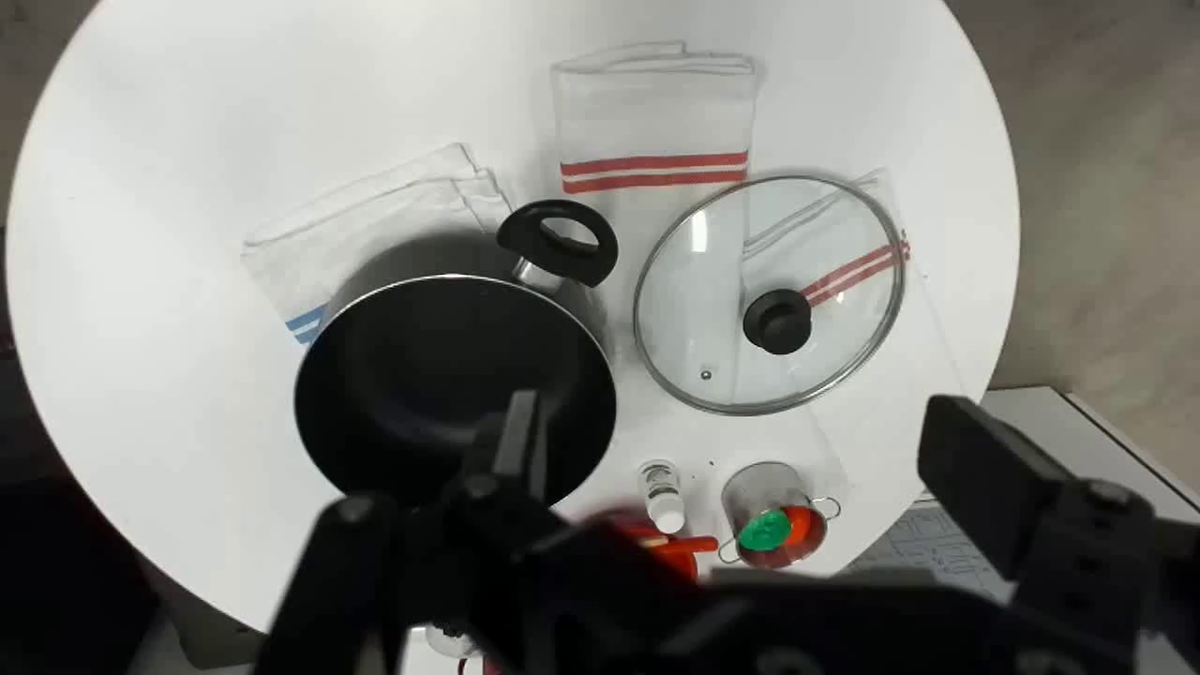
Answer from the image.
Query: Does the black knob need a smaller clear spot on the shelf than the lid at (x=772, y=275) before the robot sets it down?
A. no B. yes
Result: B
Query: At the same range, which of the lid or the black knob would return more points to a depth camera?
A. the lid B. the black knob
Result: A
